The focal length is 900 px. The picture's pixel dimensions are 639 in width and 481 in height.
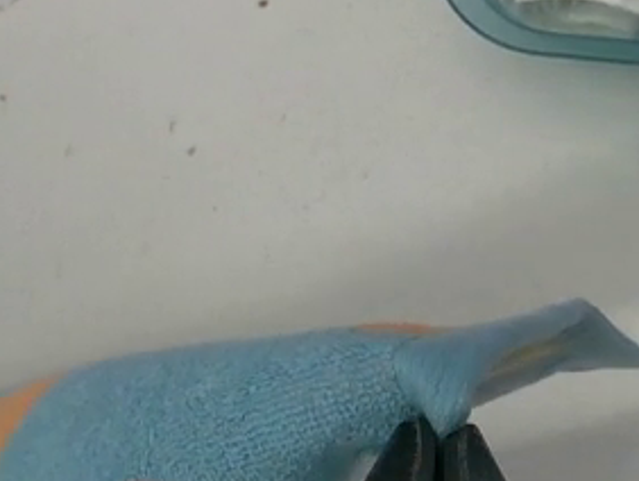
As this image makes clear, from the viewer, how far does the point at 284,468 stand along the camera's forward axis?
0.166m

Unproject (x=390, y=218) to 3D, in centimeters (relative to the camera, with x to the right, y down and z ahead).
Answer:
(4.2, -1.2, 52.0)

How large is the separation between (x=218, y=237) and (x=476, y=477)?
18.83 inches

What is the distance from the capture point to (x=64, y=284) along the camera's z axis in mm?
640

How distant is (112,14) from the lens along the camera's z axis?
676 mm

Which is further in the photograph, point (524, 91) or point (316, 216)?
point (316, 216)

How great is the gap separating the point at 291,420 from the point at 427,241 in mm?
345

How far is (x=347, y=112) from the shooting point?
1.813 feet

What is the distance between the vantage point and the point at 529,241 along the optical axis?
473mm

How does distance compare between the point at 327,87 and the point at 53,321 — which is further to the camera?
the point at 53,321

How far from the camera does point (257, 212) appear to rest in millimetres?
570

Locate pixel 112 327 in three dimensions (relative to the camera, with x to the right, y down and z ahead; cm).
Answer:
(-13.5, 5.9, 60.9)

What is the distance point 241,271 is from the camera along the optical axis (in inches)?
22.29

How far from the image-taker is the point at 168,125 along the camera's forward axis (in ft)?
2.047

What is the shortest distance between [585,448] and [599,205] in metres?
0.127

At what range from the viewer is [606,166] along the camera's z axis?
0.461 m

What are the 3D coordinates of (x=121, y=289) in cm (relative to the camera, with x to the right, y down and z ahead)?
(-12.9, 3.3, 61.3)

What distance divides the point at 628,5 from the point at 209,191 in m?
0.303

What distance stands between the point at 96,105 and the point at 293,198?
18.6 cm

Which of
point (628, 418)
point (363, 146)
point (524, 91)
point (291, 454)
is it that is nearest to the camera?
point (291, 454)

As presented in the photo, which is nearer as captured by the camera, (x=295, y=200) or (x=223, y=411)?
(x=223, y=411)

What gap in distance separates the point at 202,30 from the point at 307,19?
0.267 feet

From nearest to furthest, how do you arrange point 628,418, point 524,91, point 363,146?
point 628,418 → point 524,91 → point 363,146
